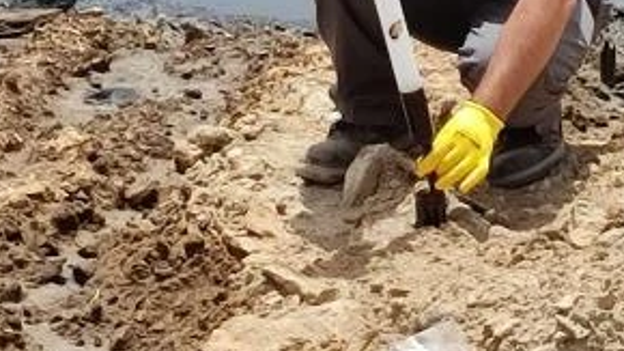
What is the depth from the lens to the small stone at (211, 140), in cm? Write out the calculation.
Edges: (189, 140), (233, 140)
True span parallel to the image plane ≈ 12.4 cm
Span in the image = 233 - 189 = 44 px
Focal length ≈ 1740 px
Depth = focal length × true span / span in the image = 1740 × 12.4 / 44 = 490.4 cm
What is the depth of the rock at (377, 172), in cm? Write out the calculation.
Edges: (343, 180), (414, 180)
True span parallel to the image plane ≈ 18.4 cm
Span in the image = 414 - 343 = 71 px
Depth = focal length × true span / span in the image = 1740 × 18.4 / 71 = 450.9 cm
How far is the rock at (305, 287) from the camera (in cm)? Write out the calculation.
Edges: (261, 274), (336, 297)
True span parallel to the image plane ≈ 18.8 cm
Span in the image = √((336 - 261)² + (297 - 274)²) = 78 px
Depth = focal length × true span / span in the image = 1740 × 18.8 / 78 = 419.4 cm
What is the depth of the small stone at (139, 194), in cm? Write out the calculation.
Edges: (123, 196), (159, 196)
True span parallel to the image plane ≈ 10.1 cm
Span in the image = 159 - 123 = 36 px
Depth = focal length × true span / span in the image = 1740 × 10.1 / 36 = 488.2 cm
